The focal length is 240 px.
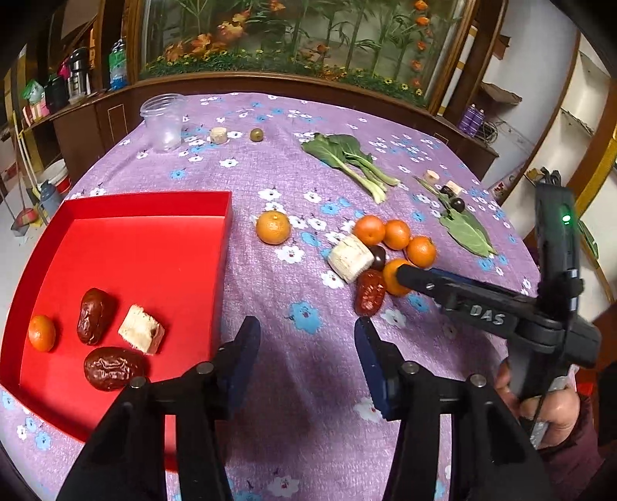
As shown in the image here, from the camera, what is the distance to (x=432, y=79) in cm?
99.2

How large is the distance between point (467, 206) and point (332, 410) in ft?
1.456

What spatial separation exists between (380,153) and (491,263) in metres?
0.297

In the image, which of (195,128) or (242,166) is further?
(195,128)

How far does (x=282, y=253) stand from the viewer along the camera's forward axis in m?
0.224

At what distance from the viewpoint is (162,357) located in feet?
0.463

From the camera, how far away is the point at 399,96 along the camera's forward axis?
108.3 cm

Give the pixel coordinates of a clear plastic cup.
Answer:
[164, 121]

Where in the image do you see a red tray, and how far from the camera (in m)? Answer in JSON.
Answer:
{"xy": [154, 200], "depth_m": 0.205}

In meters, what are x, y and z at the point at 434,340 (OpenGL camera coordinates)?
(0.123, -0.078, -0.196)

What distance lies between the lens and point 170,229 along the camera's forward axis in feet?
0.701

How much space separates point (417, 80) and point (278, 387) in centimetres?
161.0

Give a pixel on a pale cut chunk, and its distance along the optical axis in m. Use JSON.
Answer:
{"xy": [141, 330], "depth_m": 0.125}

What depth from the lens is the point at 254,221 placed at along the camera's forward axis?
9.56 inches

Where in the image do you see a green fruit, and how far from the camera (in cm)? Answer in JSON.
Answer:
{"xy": [257, 134], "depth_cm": 34.9}

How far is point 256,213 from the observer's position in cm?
25.2

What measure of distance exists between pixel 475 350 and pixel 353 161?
32.6cm

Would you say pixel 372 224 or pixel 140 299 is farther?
pixel 372 224

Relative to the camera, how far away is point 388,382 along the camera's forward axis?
2.67 inches

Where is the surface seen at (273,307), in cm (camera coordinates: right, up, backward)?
(-2.7, -3.9, -18.8)

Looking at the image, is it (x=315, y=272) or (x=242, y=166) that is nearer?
(x=315, y=272)
